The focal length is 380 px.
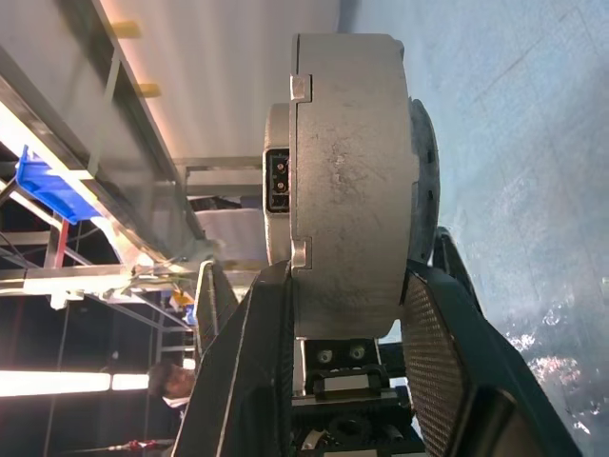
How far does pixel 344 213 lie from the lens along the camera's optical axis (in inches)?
3.27

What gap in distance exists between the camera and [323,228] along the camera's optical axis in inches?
3.30

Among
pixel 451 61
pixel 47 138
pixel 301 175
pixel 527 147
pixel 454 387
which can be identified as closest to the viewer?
pixel 454 387

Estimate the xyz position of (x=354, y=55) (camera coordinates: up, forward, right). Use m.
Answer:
(0.044, 0.095, 0.013)

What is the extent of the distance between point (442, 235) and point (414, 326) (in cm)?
4.1

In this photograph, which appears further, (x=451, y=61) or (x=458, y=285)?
(x=451, y=61)

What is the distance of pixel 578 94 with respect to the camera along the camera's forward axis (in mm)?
160

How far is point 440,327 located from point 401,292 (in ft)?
0.06

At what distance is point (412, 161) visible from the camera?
83 mm

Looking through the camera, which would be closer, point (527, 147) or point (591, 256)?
point (591, 256)

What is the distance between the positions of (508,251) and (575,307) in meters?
0.05

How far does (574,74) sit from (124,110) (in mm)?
742

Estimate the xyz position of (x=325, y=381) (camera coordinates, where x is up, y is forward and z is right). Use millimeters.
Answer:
(-61, 151, 10)

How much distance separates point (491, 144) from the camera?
0.22m

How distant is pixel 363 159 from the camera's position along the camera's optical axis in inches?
3.28

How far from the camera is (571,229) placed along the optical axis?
16.5 cm

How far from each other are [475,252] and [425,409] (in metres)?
0.18

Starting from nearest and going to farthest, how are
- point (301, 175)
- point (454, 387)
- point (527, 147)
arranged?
point (454, 387)
point (301, 175)
point (527, 147)

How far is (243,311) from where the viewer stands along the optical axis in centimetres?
7.4

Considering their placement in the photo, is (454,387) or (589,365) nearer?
(454,387)

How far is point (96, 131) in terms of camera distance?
0.60 m

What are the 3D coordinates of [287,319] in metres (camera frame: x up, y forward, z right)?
(-0.017, 0.074, -0.003)

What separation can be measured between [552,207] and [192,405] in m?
0.18
